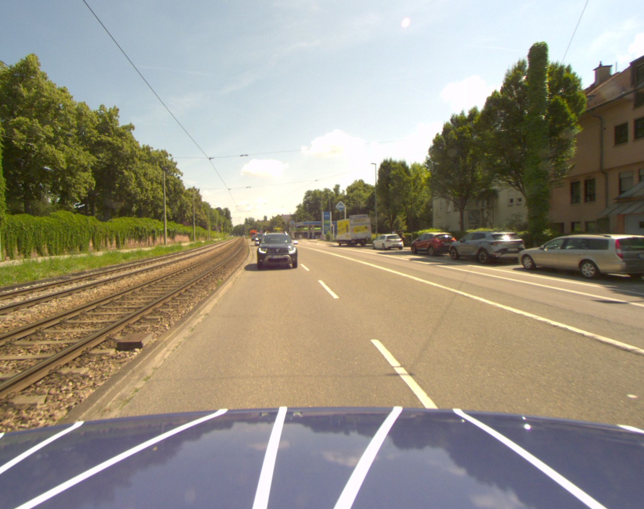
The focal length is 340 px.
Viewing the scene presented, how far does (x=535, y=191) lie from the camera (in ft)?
65.0

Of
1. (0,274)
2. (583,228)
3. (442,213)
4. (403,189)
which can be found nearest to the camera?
(0,274)

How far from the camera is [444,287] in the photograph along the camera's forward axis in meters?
10.1

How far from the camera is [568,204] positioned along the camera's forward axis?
25.3 m

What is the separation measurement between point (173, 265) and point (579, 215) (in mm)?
25919

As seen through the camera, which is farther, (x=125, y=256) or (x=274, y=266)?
(x=125, y=256)

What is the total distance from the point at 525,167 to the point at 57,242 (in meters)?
30.4

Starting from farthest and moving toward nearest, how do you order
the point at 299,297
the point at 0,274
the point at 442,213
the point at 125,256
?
the point at 442,213
the point at 125,256
the point at 0,274
the point at 299,297

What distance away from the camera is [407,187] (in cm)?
3651

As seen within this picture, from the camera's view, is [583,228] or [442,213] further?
[442,213]

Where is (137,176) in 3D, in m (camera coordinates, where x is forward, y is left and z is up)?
(35.51, 20.81, 8.73)

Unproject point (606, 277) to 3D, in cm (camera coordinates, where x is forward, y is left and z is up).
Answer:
(1342, -995, -77)

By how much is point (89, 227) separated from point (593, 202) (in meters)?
35.7

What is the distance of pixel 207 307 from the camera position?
7.40m

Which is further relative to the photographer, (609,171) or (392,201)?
(392,201)

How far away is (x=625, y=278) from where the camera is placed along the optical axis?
1315 cm

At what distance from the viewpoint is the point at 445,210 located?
135ft

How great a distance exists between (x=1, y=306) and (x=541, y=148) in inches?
953

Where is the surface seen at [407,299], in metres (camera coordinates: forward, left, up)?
(8.33, -1.94, -1.05)

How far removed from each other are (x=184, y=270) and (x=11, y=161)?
18.7 metres

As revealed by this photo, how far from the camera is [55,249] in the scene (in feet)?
70.7

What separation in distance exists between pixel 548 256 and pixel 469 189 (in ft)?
50.4

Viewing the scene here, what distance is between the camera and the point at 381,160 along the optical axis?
140 ft
